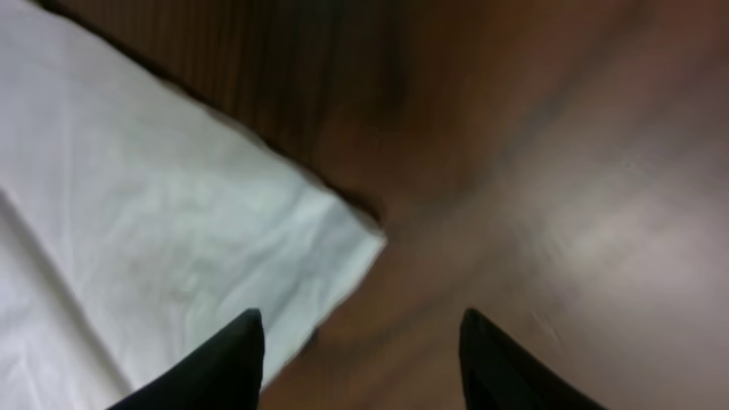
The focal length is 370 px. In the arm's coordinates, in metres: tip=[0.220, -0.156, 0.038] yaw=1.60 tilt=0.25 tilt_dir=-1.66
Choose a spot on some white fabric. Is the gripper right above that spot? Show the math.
White fabric: at (180, 231)
Where the gripper would land: (390, 256)
Error right in the image ≈ -0.091 m
Error up in the image ≈ -0.002 m
Image right, in the arm's axes = (cos(yaw), sin(yaw)) = (cos(1.60), sin(1.60)) = (-0.029, 1.000)
Image up, in the arm's axes = (-sin(yaw), cos(yaw)) = (-1.000, -0.029)
Move = error right × image right + error up × image up = -0.091 × (-0.029, 1.000) + (-0.002) × (-1.000, -0.029) = (0.005, -0.091) m
Goal = tip + move = (0.220, -0.156) + (0.005, -0.091) = (0.225, -0.247) m
Length of the move = √(0.005² + (-0.091)²) = 0.091 m
Lined up (within 0.02 m)? 0.091 ≥ 0.02, so no
